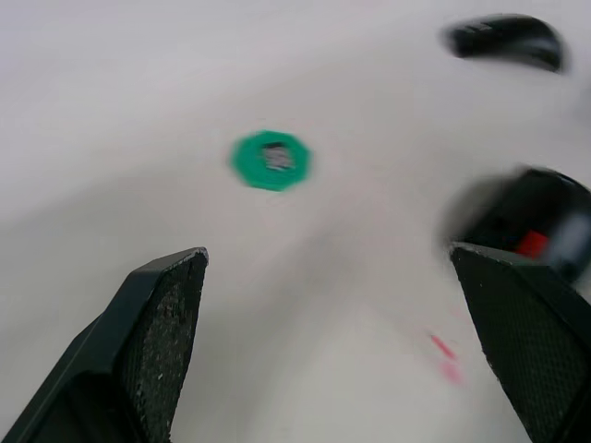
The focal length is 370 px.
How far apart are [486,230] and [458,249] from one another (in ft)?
0.35

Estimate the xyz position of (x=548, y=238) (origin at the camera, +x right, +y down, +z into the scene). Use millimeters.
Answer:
(130, 10, 188)

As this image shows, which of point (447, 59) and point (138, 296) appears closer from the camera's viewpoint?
point (138, 296)

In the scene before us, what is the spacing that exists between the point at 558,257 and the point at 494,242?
3.2 centimetres

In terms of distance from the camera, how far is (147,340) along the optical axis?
6.3 centimetres

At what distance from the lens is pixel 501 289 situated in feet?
0.26

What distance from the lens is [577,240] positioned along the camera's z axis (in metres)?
0.19

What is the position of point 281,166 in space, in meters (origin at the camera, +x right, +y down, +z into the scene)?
(-0.011, -0.034, 0.232)

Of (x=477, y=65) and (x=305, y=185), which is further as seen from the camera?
(x=477, y=65)

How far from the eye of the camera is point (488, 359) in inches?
3.33

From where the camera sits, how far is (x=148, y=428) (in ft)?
0.20

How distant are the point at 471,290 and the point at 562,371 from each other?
3.4cm

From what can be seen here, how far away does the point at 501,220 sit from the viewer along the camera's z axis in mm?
197

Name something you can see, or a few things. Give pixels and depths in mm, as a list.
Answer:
- receiver (276,156): 238 mm

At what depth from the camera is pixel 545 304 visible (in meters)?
0.07

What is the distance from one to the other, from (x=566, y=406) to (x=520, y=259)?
3.1cm

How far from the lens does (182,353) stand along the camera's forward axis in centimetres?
7.9

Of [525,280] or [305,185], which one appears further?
[305,185]
